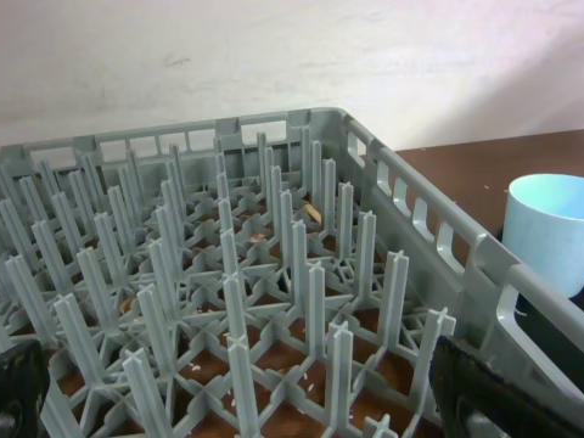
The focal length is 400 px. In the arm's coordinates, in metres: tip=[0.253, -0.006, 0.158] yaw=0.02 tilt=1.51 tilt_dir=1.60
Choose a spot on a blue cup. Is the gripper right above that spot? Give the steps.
Blue cup: at (571, 232)
Where the gripper would land: below the picture
Offset right in the picture: about 0.227 m
Offset up in the picture: about 0.172 m
Picture right, in the arm's axes = (cos(yaw), sin(yaw)) = (cos(0.02), sin(0.02)) = (1.000, 0.020)
Picture up, in the arm's axes = (-sin(yaw), cos(yaw)) = (-0.020, 1.000)
Move = offset right * picture right + offset up * picture up = 0.227 * (1.000, 0.020) + 0.172 * (-0.020, 1.000) = (0.224, 0.177) m
New position = tip + move = (0.253, -0.006) + (0.224, 0.177) = (0.477, 0.171) m
Length of the move = sqrt(0.224^2 + 0.177^2) = 0.285 m
Lined up (within 0.02 m)? 0.285 >= 0.02, so no
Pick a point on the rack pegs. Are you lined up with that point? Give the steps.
Rack pegs: at (232, 287)
Where the gripper would land: below the picture
Offset right in the picture: about -0.014 m
Offset up in the picture: about 0.139 m
Picture right, in the arm's axes = (cos(yaw), sin(yaw)) = (cos(0.02), sin(0.02)) = (1.000, 0.020)
Picture up, in the arm's axes = (-sin(yaw), cos(yaw)) = (-0.020, 1.000)
Move = offset right * picture right + offset up * picture up = -0.014 * (1.000, 0.020) + 0.139 * (-0.020, 1.000) = (-0.017, 0.139) m
New position = tip + move = (0.253, -0.006) + (-0.017, 0.139) = (0.236, 0.133) m
Length of the move = sqrt((-0.017)^2 + 0.139^2) = 0.140 m
Lined up (within 0.02 m)? 0.140 >= 0.02, so no
